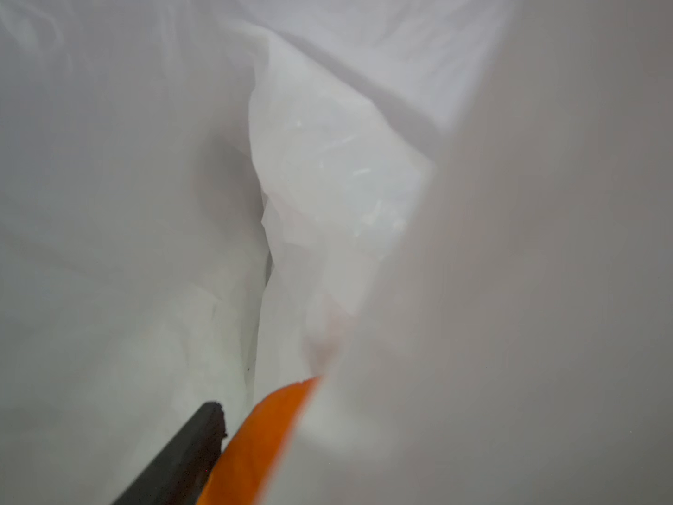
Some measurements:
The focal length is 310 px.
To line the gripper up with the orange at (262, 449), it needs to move 1.1 centimetres to the left.
